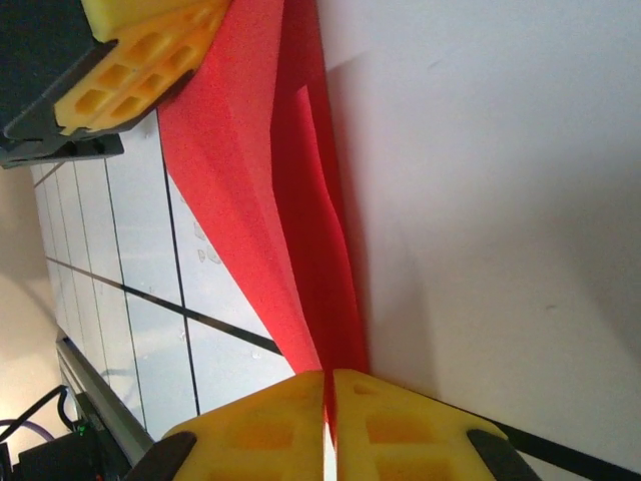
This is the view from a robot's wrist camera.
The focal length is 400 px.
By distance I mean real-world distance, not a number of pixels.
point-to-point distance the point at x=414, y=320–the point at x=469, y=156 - 0.034 m
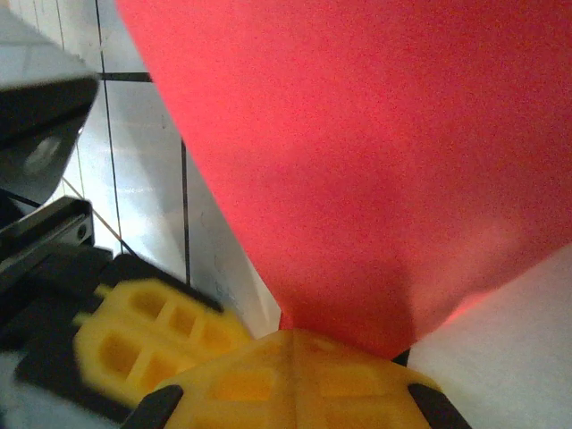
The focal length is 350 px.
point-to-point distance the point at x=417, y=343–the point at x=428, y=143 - 0.040 m
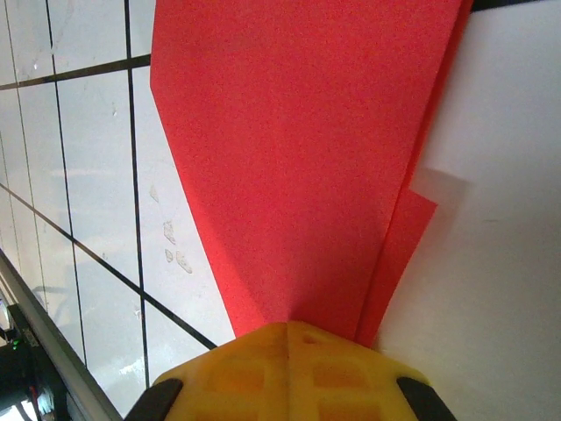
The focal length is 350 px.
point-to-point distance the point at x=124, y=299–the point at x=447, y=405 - 0.161 m
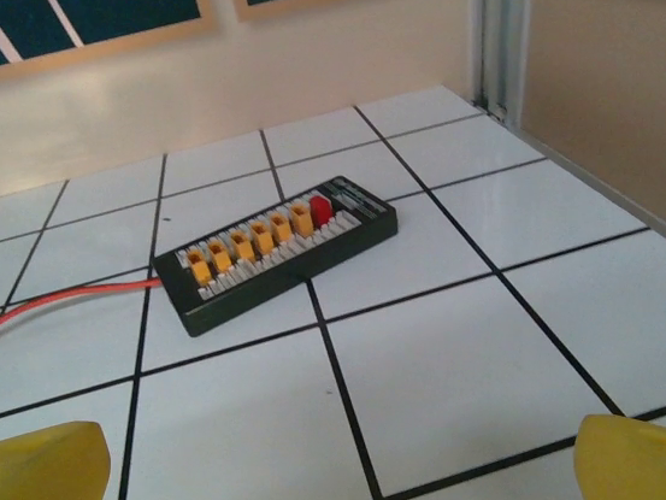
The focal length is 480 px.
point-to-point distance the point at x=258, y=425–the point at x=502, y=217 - 0.198 m
